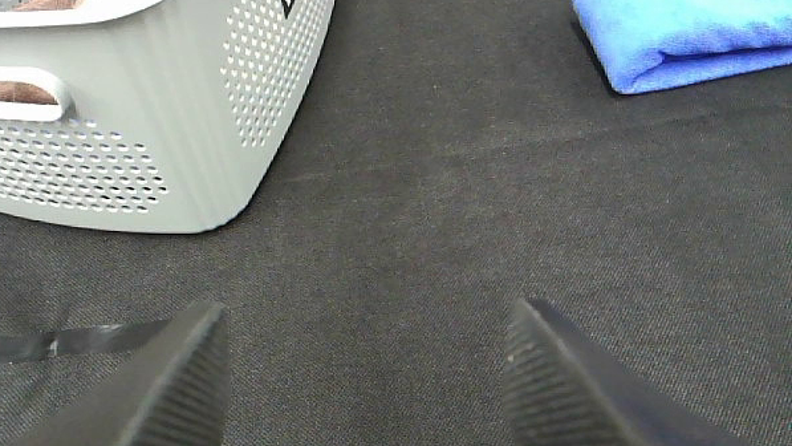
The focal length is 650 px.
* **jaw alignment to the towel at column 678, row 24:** right 9 inches and up 0 inches
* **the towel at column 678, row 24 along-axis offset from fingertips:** 15 inches
